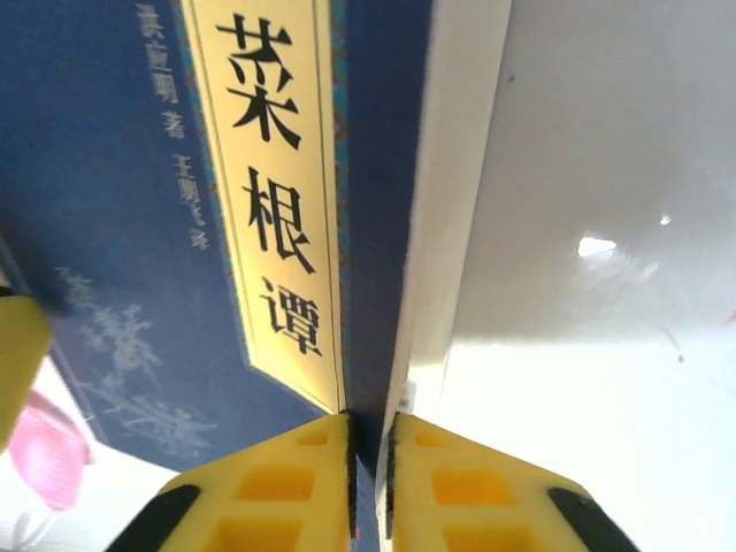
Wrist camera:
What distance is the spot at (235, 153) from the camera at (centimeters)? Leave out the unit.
7.9
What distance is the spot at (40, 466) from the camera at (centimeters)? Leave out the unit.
22.4
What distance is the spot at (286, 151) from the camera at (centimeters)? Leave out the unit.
7.4
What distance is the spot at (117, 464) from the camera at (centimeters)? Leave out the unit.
20.8
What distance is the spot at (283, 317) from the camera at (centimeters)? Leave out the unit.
9.8
